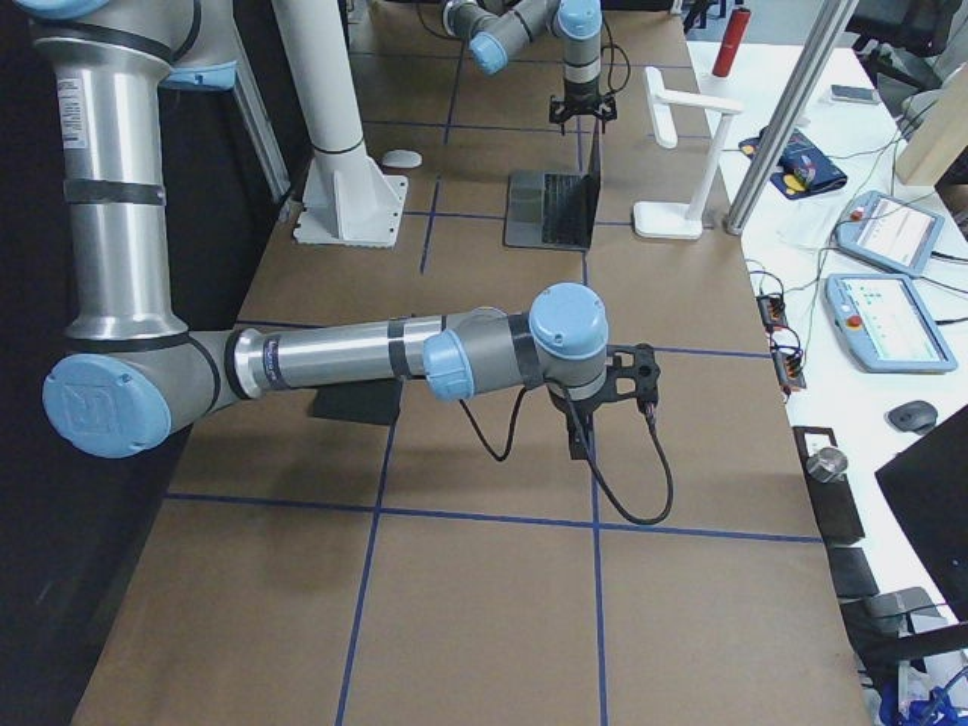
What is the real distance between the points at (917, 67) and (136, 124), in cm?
441.4
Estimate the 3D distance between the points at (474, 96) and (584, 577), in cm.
149.8
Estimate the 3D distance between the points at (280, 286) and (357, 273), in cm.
18.5
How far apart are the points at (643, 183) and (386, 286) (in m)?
0.78
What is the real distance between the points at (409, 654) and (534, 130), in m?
1.44
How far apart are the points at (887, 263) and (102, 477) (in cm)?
189.0
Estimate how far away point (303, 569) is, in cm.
96.3
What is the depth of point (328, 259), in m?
1.39
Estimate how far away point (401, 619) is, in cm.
91.8
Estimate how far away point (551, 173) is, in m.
1.57
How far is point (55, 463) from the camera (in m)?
0.88
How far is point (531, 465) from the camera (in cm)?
107.4
